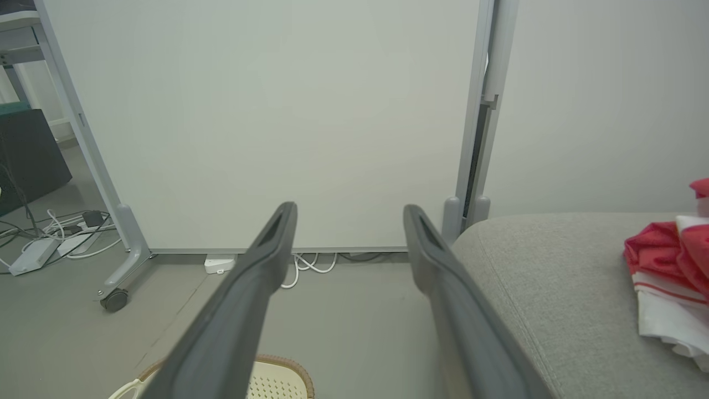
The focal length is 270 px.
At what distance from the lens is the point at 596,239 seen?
344 millimetres

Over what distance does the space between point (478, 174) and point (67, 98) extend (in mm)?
1068

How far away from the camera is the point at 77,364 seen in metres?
0.591

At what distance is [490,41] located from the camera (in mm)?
567

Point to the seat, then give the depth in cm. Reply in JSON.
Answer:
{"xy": [554, 266], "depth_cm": 31.4}

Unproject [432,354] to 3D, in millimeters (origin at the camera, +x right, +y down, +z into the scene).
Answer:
(177, 346, 590)

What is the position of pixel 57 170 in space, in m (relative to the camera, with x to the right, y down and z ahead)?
(-1.904, -0.178, 1.653)

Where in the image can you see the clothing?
(667, 266)

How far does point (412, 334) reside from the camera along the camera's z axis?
0.639m

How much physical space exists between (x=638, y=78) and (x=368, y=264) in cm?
81.5

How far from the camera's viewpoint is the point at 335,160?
694 millimetres

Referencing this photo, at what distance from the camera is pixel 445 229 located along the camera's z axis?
2.521 ft

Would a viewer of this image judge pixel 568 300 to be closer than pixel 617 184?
Yes

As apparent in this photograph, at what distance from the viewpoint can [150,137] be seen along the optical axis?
27.09 inches

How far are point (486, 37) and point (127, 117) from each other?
2.860 ft

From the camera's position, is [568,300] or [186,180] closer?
[568,300]

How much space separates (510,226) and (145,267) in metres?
1.078

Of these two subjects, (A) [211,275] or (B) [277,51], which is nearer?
(B) [277,51]

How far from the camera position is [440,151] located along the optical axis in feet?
2.202
